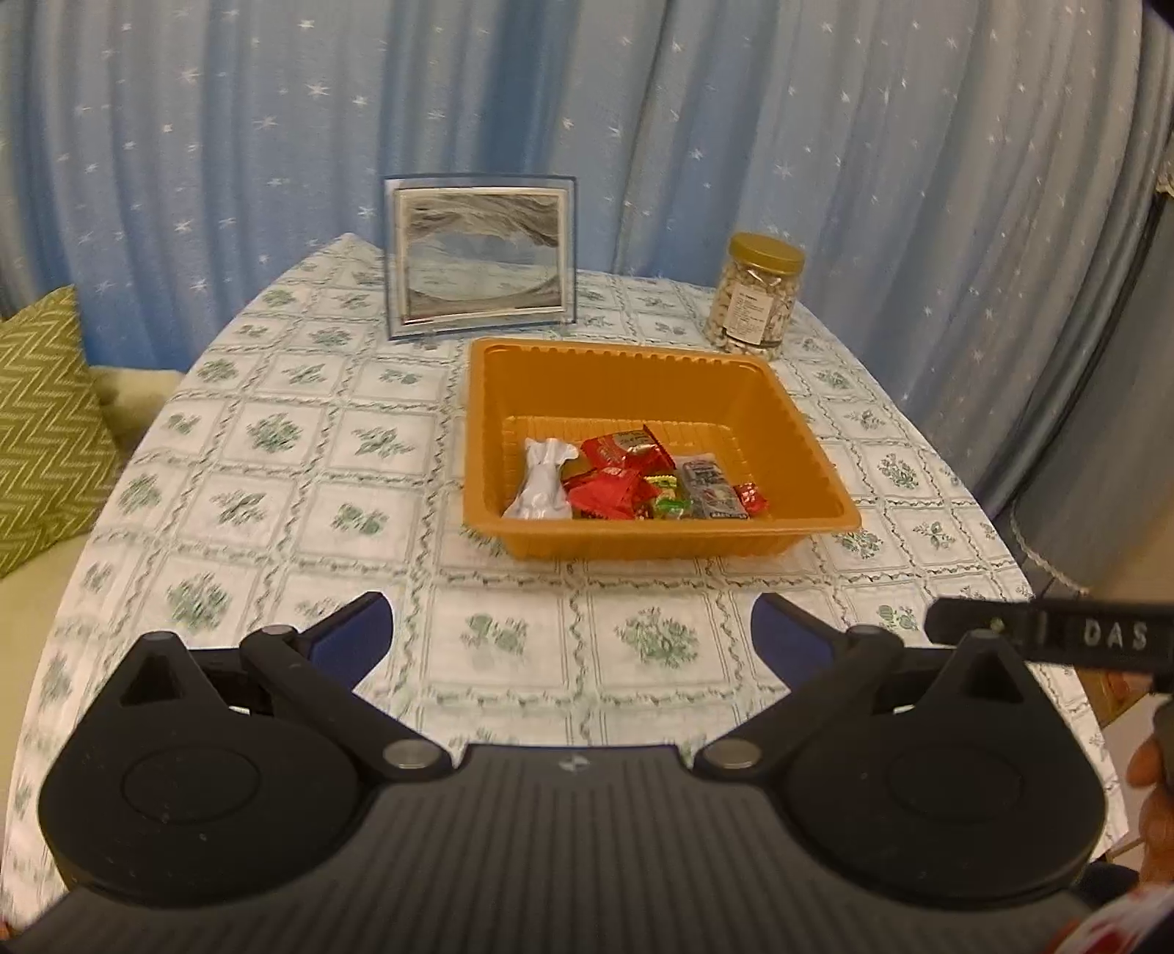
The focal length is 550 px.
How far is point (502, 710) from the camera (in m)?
0.277
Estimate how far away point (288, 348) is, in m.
0.509
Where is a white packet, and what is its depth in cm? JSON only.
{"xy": [540, 498], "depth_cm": 36.7}
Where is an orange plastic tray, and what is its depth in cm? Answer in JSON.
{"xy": [723, 405], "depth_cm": 49.7}
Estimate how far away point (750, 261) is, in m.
0.573
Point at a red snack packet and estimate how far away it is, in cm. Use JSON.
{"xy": [625, 448], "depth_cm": 41.6}
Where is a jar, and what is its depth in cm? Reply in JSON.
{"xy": [752, 310], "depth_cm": 59.5}
